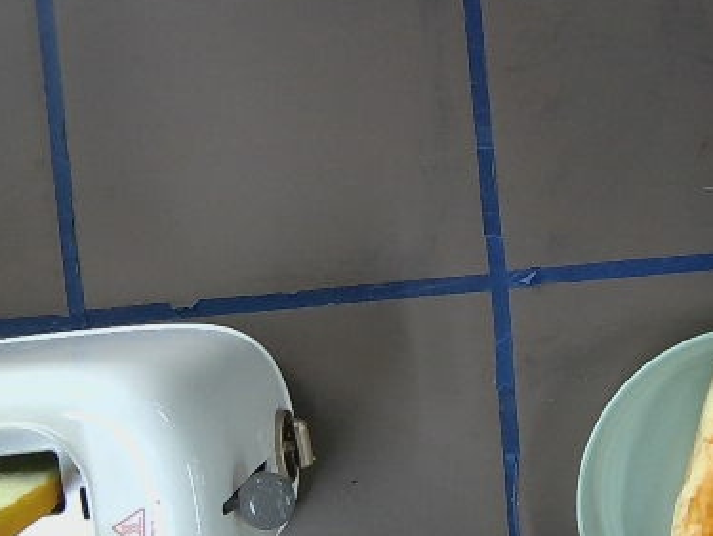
1. Find the distance between pixel (136, 245) and the camera. A rough figure will do.
0.53 m
2. Pixel (304, 275) is how far from the camera? A rough figure will do.
0.52 m
3. Can you estimate how far pixel (477, 378) is from pixel (42, 319)? A rough figure will do.
0.26 m
4. In this picture, how far from the camera is pixel (477, 378)? A rough figure will do.
0.51 m
5. Looking at this photo, what's the depth of pixel (429, 16)? A rough figure will do.
0.50 m
6. i need the depth for pixel (42, 319)
A rough figure will do.
0.54 m
